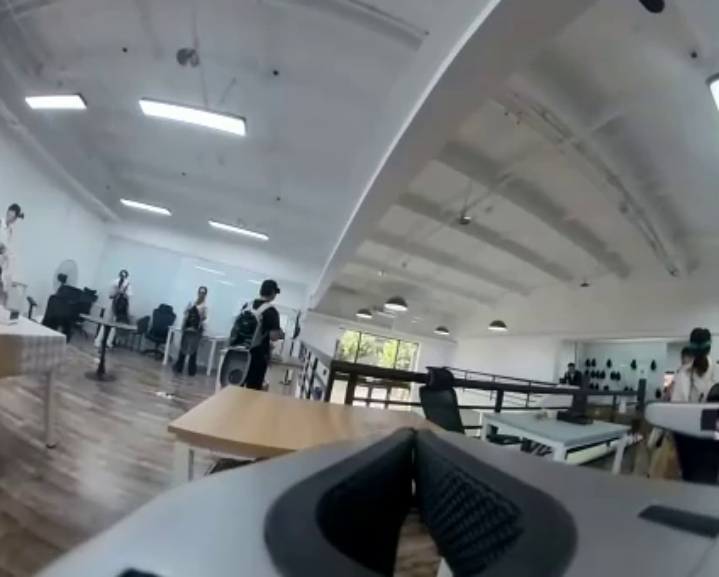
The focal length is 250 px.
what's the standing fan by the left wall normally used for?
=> Moving air to cool people
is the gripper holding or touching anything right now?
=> No, it doesn't appear to be holding anything.
is the point at pixel (272, 420) closer than 0.6m to the camera
=> No
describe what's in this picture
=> A wide-angle view of a bright indoor workspace with white walls, desks, office chairs and several people standing around, some wearing backpacks, with dark gripper parts in the foreground.
Which is more close to camera, pixel (214, 196) or pixel (455, 175)? Reply in plain English.
=> Pixel (455, 175) is in front.
Does pixel (524, 162) lie beyond 5.7m of the camera?
=> No
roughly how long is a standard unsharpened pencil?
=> About 19 cm
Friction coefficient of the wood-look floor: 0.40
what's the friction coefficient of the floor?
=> 0.40
